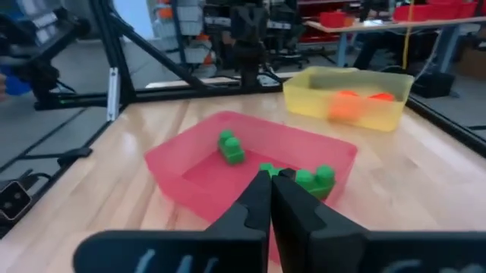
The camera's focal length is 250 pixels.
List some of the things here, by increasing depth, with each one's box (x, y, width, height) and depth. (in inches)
green toy block: [296, 165, 39, 34], 13.2 in
green toy block: [218, 130, 27, 35], 16.3 in
pink plastic bin: [145, 111, 212, 112], 16.8 in
yellow plastic bin: [284, 67, 130, 64], 18.5 in
orange object: [328, 90, 36, 31], 20.0 in
orange object: [369, 93, 25, 9], 22.6 in
red plastic bin: [320, 11, 26, 17], 85.5 in
orange object: [344, 17, 11, 10], 86.3 in
orange object: [158, 8, 14, 11], 112.0 in

